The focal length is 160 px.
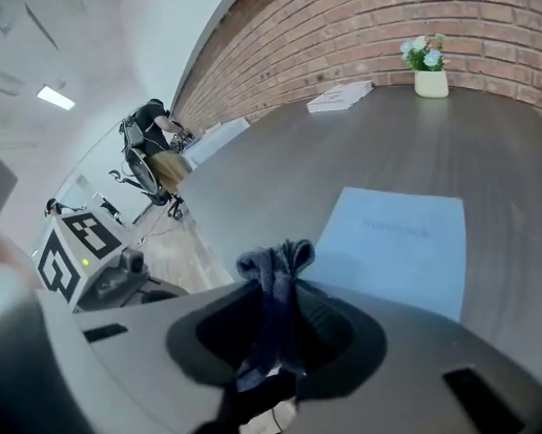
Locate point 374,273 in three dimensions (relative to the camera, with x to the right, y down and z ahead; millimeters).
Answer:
(96, 55, 128)

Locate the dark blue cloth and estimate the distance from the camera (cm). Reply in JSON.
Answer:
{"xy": [274, 272], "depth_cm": 10.2}

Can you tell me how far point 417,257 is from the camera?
0.11 metres

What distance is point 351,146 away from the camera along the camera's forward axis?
27.5 centimetres

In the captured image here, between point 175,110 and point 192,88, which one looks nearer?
point 192,88

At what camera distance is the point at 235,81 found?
94.4 centimetres

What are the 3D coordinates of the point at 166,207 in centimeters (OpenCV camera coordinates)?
(-218.2, -16.8, 297.1)

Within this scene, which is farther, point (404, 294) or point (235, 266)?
point (235, 266)

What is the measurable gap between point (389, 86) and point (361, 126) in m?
0.38

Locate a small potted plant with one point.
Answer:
(425, 68)

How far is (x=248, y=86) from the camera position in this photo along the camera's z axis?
0.92 meters

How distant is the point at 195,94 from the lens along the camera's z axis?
1478mm

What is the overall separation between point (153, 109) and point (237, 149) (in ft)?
4.06

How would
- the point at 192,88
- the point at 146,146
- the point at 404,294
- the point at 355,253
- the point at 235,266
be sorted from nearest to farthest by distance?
1. the point at 404,294
2. the point at 355,253
3. the point at 235,266
4. the point at 146,146
5. the point at 192,88

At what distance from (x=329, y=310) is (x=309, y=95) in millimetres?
941

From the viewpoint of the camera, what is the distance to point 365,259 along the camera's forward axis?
141 millimetres

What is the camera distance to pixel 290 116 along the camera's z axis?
591 millimetres

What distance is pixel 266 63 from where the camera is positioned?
26.53 inches

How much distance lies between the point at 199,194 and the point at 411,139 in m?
0.55
